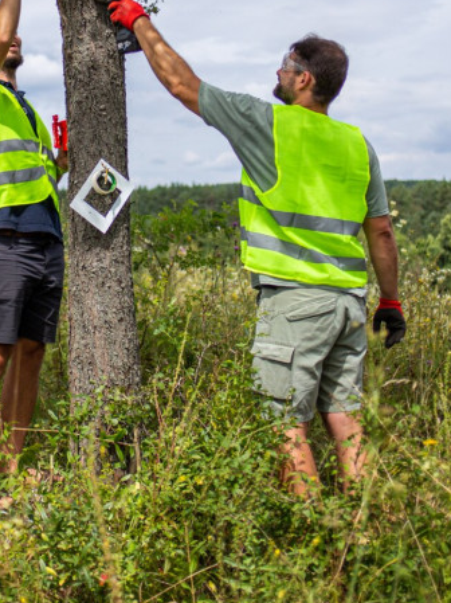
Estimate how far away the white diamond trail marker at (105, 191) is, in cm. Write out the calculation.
Edges: (119, 172), (86, 221)
Real span across the view ~ 26.1 cm
Span in the image = sqrt((119 - 86)**2 + (221 - 172)**2) = 59 px
Focal length ~ 930 px
Depth = focal length * real span / span in the image = 930 * 26.1 / 59 = 411.4 cm
